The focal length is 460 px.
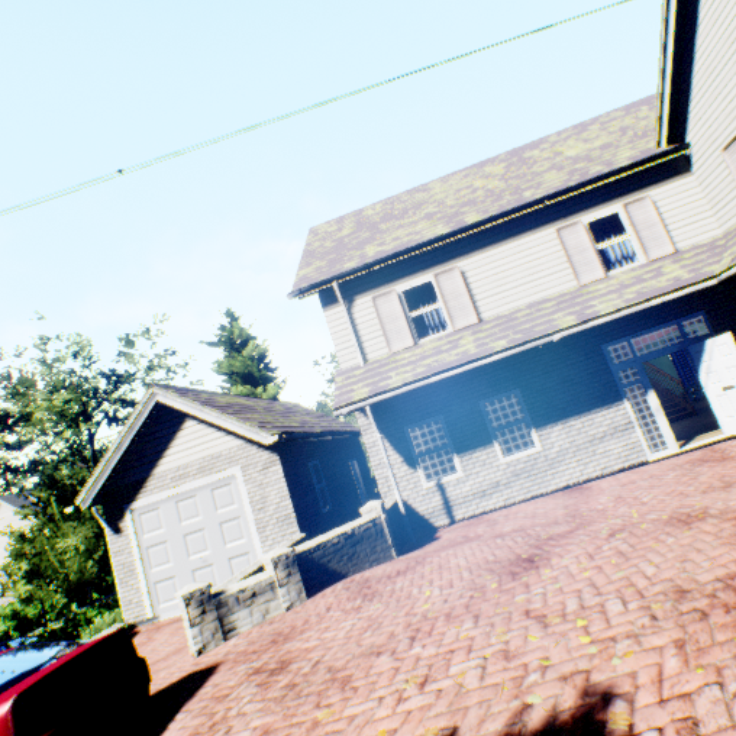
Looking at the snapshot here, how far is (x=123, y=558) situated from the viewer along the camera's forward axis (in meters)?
12.9

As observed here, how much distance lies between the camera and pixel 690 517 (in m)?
5.77

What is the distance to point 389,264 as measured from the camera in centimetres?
1230

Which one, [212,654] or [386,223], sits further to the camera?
[386,223]

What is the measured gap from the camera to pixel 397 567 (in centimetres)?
805

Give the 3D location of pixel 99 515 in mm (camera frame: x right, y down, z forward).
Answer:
(-7372, 4040, 13271)

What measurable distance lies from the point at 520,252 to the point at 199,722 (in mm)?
11112

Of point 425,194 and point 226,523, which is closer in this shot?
point 226,523

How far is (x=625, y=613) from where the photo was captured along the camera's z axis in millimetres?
3821

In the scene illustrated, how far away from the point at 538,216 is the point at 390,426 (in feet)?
21.9

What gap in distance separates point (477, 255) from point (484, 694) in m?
10.3

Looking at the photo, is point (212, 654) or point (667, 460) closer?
point (212, 654)

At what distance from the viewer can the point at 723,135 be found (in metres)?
9.71

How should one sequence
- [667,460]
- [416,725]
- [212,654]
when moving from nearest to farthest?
[416,725], [212,654], [667,460]

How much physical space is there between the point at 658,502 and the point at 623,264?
268 inches

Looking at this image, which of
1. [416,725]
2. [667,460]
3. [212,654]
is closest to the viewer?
[416,725]

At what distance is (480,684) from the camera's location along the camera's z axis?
11.8 feet

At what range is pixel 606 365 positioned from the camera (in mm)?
11020

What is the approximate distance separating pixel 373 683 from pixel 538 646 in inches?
60.2

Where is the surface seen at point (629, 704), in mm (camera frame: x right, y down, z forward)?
(1611, 2064, 2783)

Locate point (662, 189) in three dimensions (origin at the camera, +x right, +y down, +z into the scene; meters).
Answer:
(7.45, -4.53, 11.25)

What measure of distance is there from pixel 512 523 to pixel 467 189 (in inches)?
421

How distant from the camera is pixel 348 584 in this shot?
25.7 ft
